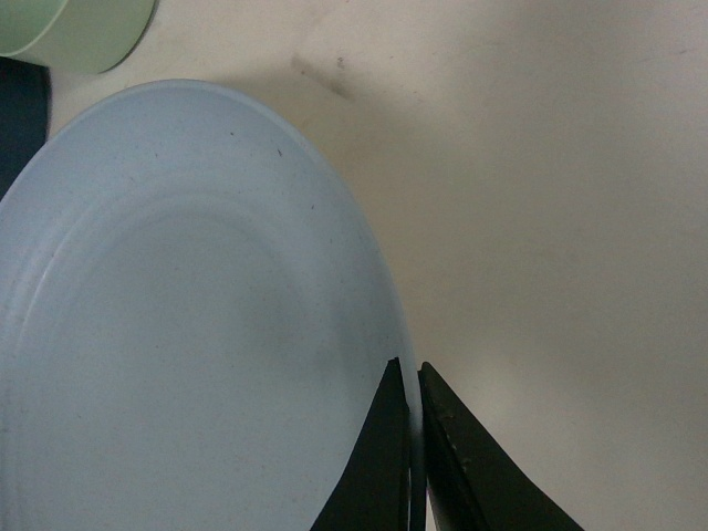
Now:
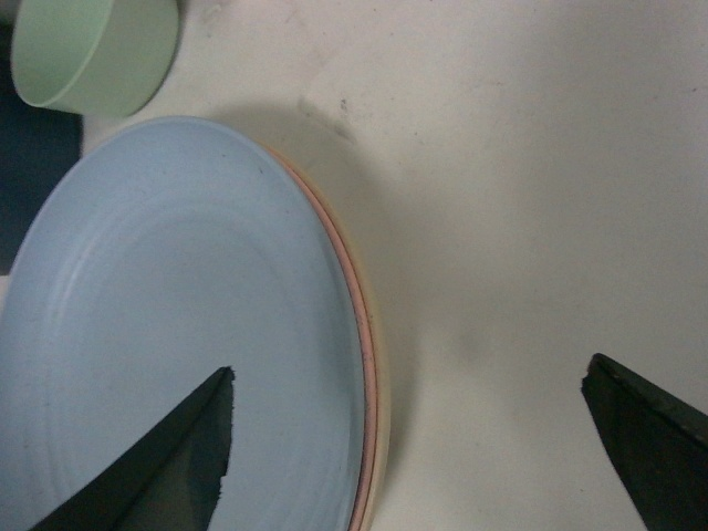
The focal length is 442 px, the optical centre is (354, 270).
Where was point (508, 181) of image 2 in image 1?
[506, 138]
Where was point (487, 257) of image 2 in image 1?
[486, 211]
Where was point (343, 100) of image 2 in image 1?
[340, 57]
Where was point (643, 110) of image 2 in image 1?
[635, 69]
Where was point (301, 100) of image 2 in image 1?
[295, 57]
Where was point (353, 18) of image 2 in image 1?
out of view
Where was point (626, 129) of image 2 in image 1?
[620, 88]
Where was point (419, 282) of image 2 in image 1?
[419, 237]
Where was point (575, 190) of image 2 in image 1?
[571, 146]
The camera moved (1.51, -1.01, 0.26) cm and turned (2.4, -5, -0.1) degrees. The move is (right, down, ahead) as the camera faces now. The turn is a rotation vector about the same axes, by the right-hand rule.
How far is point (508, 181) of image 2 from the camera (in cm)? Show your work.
In image 1: (506, 138)
Lens distortion: small
With the camera's turn undone = (506, 138) rotated by (-2.4, 5, 0.1) degrees = (549, 154)
Parallax in x = 549 - 508 = 41 px
Pixels from centre = 549 - 354 = 195 px
Depth = (focal length × move right - pixels from centre × move ahead) / parallax = (442 × 1.51 - 195 × 0.26) / 41 = (667.42 - 50.7) / 41 = 616.72 / 41 = 15.0 cm
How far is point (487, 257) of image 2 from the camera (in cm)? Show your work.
In image 1: (486, 211)
Lens distortion: small
With the camera's turn undone = (486, 211) rotated by (-2.4, 5, 0.1) degrees = (529, 229)
Parallax in x = 529 - 487 = 42 px
Pixels from centre = 529 - 354 = 175 px
Depth = (focal length × move right - pixels from centre × move ahead) / parallax = (442 × 1.51 - 175 × 0.26) / 42 = (667.42 - 45.5) / 42 = 621.92 / 42 = 14.8 cm
